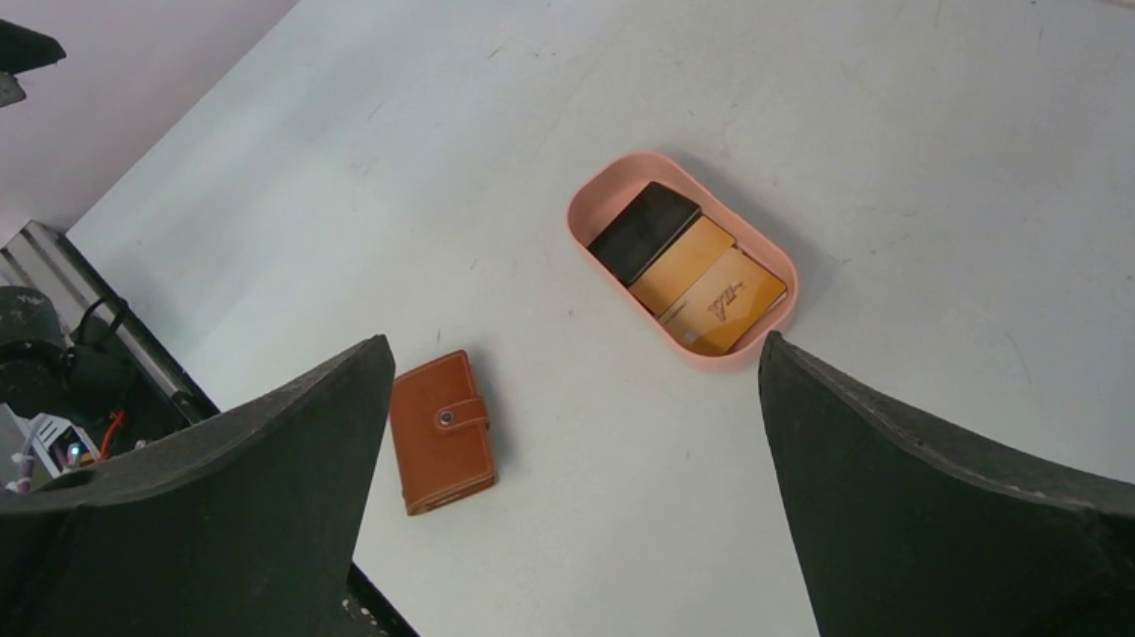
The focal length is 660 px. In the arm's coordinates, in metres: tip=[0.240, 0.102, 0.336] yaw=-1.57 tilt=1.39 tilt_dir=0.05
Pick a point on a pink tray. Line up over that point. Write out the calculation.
Pink tray: at (643, 167)
Going straight down, the gripper lands at: (703, 528)
Gap right in the image ≈ -0.021 m
Gap up in the image ≈ 0.277 m
Image right, in the arm's axes = (cos(yaw), sin(yaw)) = (cos(-1.57), sin(-1.57)) = (0.001, -1.000)
Image up, in the arm's axes = (-sin(yaw), cos(yaw)) = (1.000, 0.001)
Move = gap right * image right + gap up * image up = -0.021 * (0.001, -1.000) + 0.277 * (1.000, 0.001) = (0.277, 0.021) m
Goal = tip + move = (0.240, 0.102) + (0.277, 0.021) = (0.517, 0.123) m
Length of the move = sqrt(0.277^2 + 0.021^2) = 0.278 m
Lined up before the move (within 0.02 m)? 0.278 >= 0.02, so no
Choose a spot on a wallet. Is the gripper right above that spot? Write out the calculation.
Wallet: at (439, 419)
Going straight down, the gripper lands at: (703, 528)
Gap right in the image ≈ -0.184 m
Gap up in the image ≈ 0.079 m
Image right, in the arm's axes = (cos(yaw), sin(yaw)) = (cos(-1.57), sin(-1.57)) = (0.001, -1.000)
Image up, in the arm's axes = (-sin(yaw), cos(yaw)) = (1.000, 0.001)
Move = gap right * image right + gap up * image up = -0.184 * (0.001, -1.000) + 0.079 * (1.000, 0.001) = (0.079, 0.184) m
Goal = tip + move = (0.240, 0.102) + (0.079, 0.184) = (0.319, 0.286) m
Length of the move = sqrt(0.079^2 + 0.184^2) = 0.200 m
Lined up (within 0.02 m)? 0.200 >= 0.02, so no
